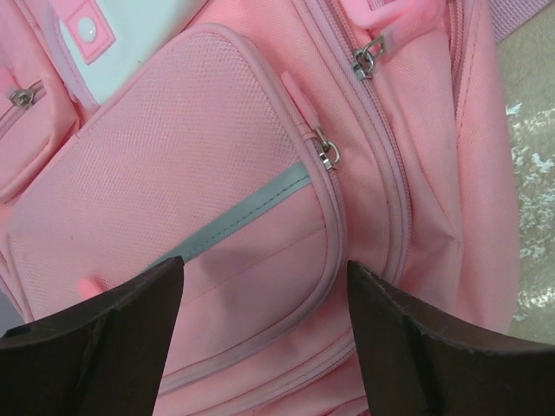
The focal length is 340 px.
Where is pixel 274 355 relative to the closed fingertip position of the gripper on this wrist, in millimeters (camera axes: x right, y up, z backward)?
(4, -42, -5)

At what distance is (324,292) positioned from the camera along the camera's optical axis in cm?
13.9

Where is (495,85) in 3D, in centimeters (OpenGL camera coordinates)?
(8.6, 5.1, -13.5)

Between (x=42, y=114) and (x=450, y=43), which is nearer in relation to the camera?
(x=450, y=43)

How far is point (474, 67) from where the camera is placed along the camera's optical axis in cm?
13.4

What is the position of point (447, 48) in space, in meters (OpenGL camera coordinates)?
(0.067, 0.066, -0.137)

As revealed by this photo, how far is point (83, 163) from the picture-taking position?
0.191 meters

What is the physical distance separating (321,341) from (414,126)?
3.83 inches

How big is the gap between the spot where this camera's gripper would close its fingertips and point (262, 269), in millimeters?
2

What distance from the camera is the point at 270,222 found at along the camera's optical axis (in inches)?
5.57

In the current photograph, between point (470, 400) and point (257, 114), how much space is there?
0.118 metres

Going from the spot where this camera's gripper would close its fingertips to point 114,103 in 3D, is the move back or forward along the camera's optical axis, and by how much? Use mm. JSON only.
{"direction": "forward", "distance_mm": 34}

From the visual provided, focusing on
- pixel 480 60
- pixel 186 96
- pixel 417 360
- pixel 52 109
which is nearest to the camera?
pixel 417 360

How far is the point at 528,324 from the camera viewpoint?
15.6 cm

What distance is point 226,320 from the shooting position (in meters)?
0.156

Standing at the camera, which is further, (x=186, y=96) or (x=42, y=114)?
(x=42, y=114)

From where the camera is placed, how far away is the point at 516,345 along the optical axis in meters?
0.061

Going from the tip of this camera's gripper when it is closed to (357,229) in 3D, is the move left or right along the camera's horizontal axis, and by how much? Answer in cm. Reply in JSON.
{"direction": "right", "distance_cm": 3.9}

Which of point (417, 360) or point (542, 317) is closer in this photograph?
point (417, 360)

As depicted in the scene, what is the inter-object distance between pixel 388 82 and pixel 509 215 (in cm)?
7.3

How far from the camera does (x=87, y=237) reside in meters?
0.192

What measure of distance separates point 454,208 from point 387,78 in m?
0.059

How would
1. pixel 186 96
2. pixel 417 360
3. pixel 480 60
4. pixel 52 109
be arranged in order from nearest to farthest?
pixel 417 360 < pixel 480 60 < pixel 186 96 < pixel 52 109

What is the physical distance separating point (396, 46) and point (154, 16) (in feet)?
0.383

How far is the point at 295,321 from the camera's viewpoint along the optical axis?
0.144 metres

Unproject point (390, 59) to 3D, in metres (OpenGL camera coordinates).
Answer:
(0.044, 0.062, -0.138)
